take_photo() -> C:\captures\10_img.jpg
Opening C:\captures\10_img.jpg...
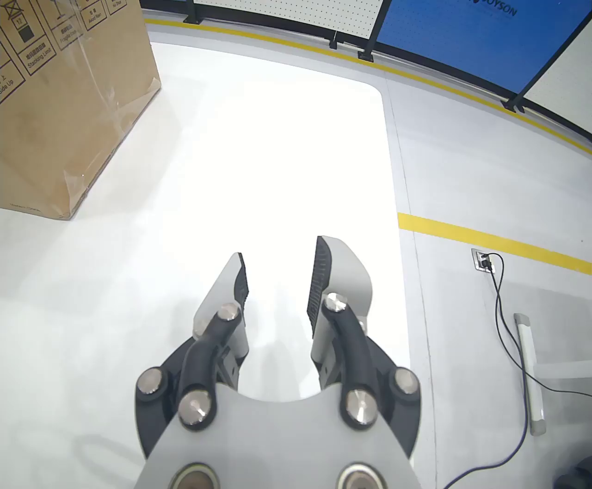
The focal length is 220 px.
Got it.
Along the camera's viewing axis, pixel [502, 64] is 162.5 centimeters out.
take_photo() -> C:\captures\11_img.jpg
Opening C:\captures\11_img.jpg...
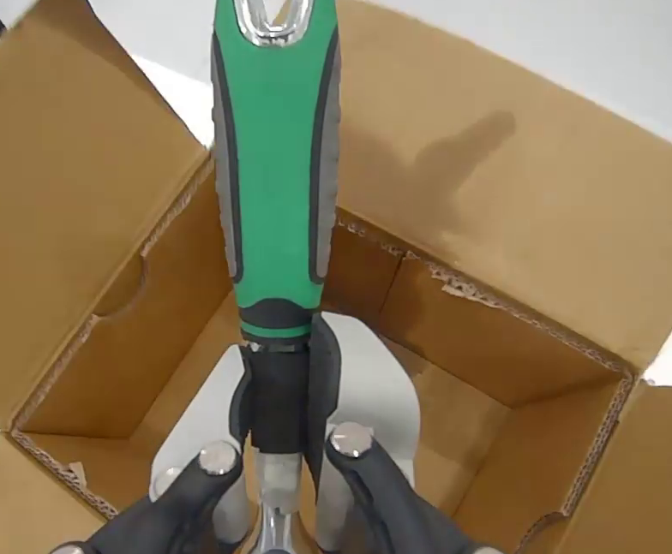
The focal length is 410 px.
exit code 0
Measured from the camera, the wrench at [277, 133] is 9.3 centimeters away.
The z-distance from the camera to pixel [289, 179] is 9.6 centimeters.
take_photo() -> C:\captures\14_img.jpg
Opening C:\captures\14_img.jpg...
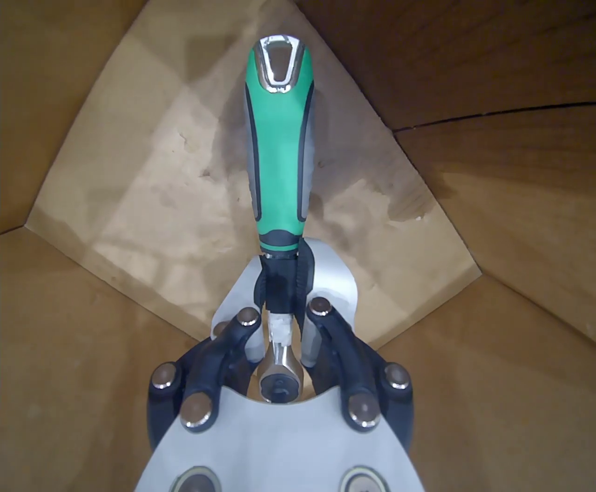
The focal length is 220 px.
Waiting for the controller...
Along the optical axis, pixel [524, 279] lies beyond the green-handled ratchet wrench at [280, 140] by 4.3 centimeters.
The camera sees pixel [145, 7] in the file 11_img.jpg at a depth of 133.4 centimeters.
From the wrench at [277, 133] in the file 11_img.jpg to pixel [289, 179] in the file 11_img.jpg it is 1.0 centimeters.
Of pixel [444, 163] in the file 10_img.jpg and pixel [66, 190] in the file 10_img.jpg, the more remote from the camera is pixel [444, 163] in the file 10_img.jpg.
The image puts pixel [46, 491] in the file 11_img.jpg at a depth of 20.5 centimeters.
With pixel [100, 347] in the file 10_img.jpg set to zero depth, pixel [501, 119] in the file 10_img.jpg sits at 154.6 centimeters.
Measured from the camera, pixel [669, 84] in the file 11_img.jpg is 135.3 centimeters away.
